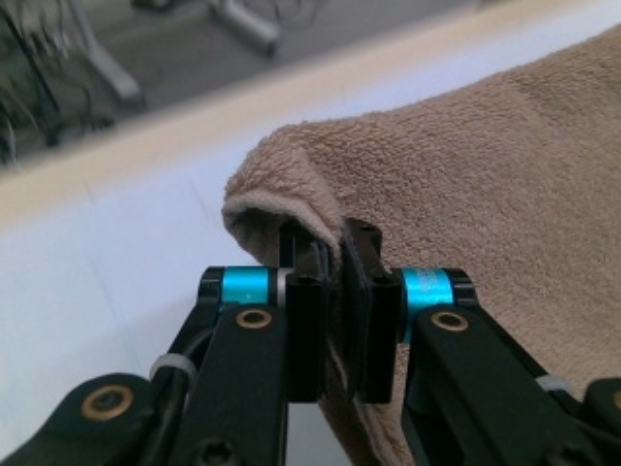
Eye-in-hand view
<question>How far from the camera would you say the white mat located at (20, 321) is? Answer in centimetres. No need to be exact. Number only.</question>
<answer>21</answer>
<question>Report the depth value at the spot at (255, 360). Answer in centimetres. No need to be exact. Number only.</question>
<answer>6</answer>
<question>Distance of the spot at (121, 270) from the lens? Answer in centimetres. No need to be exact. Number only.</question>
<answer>23</answer>
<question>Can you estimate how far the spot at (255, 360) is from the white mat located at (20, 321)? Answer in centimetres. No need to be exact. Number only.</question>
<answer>20</answer>
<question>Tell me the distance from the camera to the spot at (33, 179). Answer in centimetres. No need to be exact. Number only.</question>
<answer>28</answer>
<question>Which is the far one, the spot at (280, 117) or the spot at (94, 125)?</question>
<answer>spot at (94, 125)</answer>
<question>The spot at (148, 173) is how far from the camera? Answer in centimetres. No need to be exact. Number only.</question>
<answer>28</answer>
